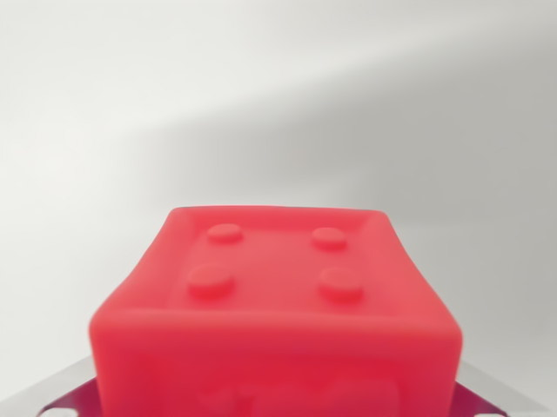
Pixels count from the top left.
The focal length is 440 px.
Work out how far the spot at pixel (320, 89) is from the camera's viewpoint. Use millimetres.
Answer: Approximately 184 millimetres
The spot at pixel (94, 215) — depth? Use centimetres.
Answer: Approximately 19.9 centimetres
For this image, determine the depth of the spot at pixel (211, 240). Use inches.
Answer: Approximately 3.6 inches
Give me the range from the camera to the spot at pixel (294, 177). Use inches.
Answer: Approximately 7.7 inches
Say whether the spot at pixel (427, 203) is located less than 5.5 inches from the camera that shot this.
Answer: No
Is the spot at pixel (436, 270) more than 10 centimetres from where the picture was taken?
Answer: Yes
